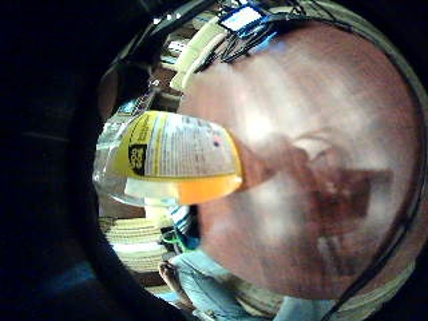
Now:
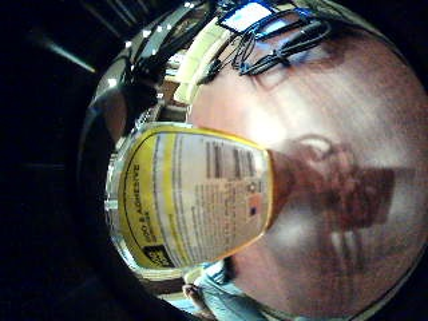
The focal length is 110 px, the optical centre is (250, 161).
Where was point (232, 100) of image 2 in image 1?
[216, 80]
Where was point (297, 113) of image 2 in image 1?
[246, 78]
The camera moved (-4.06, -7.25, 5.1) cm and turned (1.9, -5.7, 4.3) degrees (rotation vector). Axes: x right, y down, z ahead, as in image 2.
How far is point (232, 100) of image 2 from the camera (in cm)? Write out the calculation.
Same point in image 1: (216, 80)
Lens distortion: too large to triangulate
Estimated depth ≈ 15.0 cm
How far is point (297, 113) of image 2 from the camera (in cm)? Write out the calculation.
Same point in image 1: (246, 78)
Lens distortion: too large to triangulate
Estimated depth ≈ 7.9 cm
